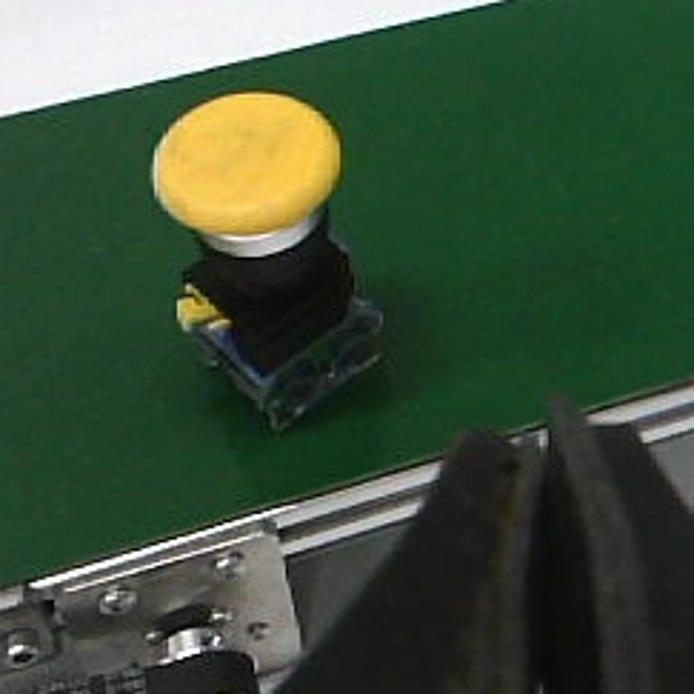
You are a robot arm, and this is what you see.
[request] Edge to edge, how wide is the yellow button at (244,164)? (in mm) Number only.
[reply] 36
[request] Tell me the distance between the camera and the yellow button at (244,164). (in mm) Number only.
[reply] 279
